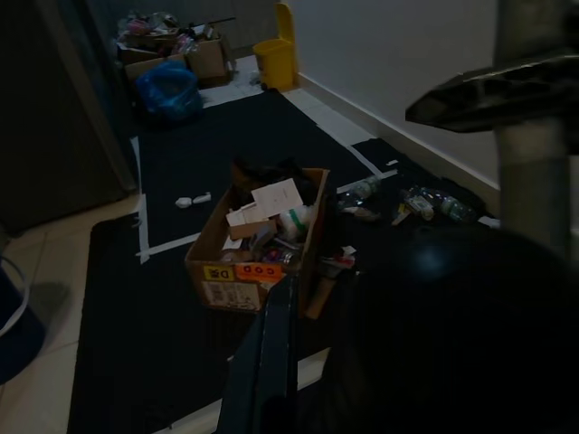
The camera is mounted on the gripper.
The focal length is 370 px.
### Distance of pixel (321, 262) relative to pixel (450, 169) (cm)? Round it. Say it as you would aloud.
Sixty-two centimetres.

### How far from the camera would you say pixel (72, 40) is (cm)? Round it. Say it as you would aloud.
One hundred twenty-two centimetres.

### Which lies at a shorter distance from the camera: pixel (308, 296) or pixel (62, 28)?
Pixel (308, 296).

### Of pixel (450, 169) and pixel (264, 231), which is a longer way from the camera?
Pixel (450, 169).

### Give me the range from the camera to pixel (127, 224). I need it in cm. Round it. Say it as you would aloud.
One hundred forty centimetres.

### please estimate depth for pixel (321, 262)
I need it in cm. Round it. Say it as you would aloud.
One hundred nine centimetres.

